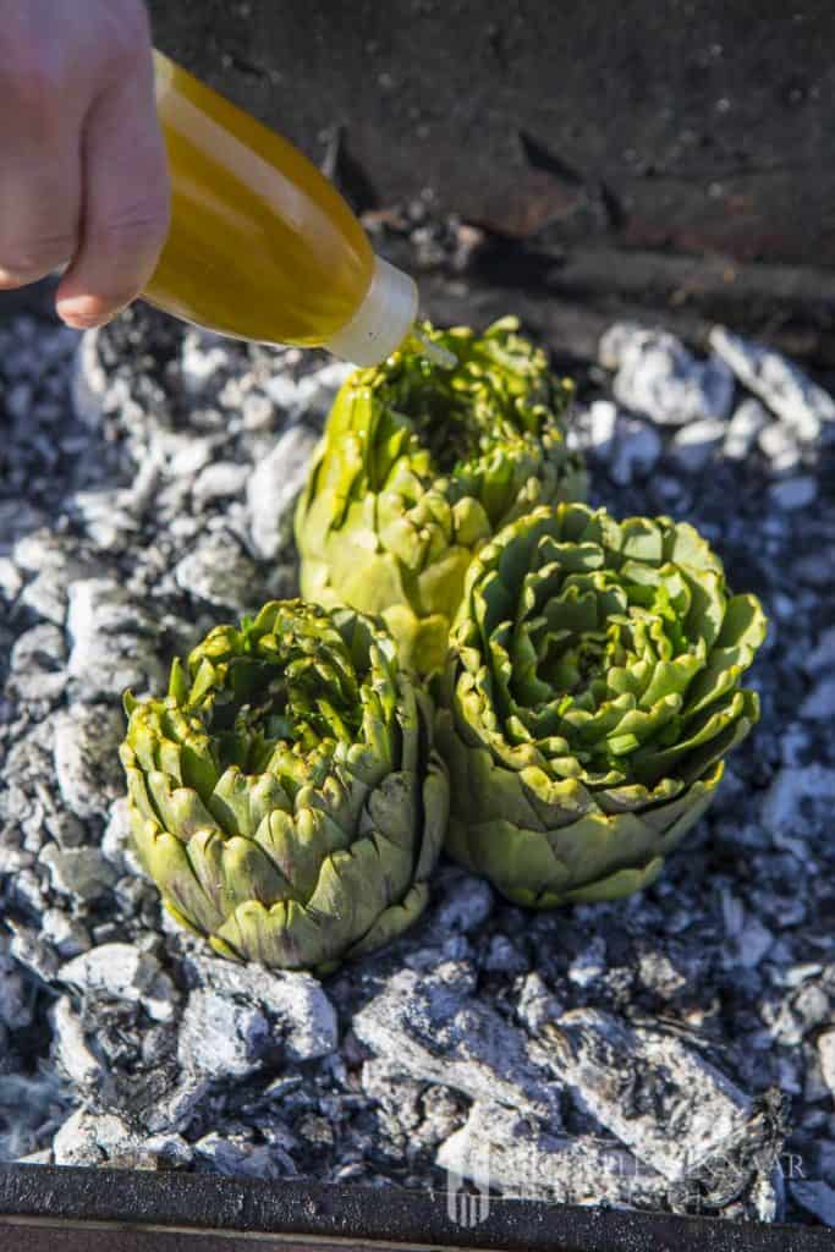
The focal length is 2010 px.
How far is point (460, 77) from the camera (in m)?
0.789
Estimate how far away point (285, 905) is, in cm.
57.2
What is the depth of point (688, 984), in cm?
63.8
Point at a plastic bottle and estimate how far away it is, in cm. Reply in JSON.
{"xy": [265, 239], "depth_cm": 53.8}
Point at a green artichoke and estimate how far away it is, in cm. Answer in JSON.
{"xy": [589, 699], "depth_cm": 57.9}
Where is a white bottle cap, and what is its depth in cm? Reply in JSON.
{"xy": [378, 318], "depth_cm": 57.4}
